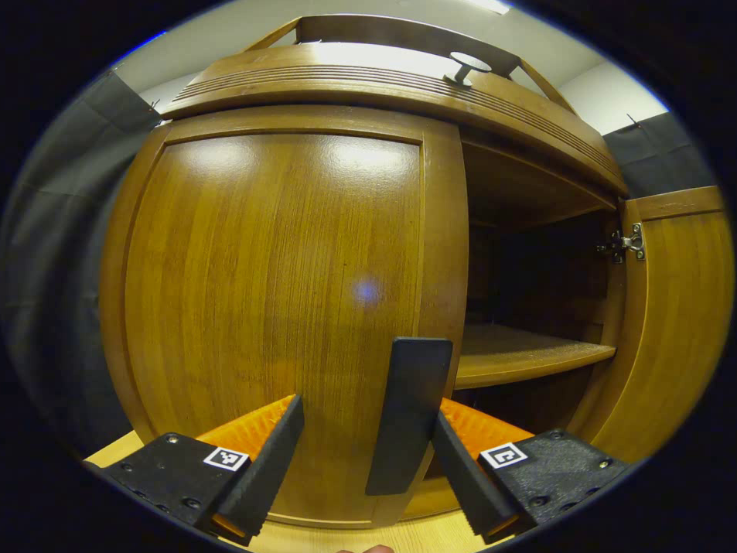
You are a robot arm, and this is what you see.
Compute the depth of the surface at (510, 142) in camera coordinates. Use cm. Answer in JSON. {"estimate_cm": 16.4}
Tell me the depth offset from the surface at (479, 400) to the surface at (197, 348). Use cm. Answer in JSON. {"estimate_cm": -38.9}
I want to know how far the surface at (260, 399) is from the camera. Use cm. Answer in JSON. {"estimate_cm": 12.7}
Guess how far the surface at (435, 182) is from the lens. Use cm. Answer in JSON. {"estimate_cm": 14.3}
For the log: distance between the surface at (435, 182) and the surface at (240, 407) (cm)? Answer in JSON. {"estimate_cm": 20.8}
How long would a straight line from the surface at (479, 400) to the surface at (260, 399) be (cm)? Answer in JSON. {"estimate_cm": 58.7}
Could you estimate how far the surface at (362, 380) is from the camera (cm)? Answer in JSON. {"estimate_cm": 13.6}
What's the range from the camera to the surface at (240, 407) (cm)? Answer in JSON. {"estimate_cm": 12.4}
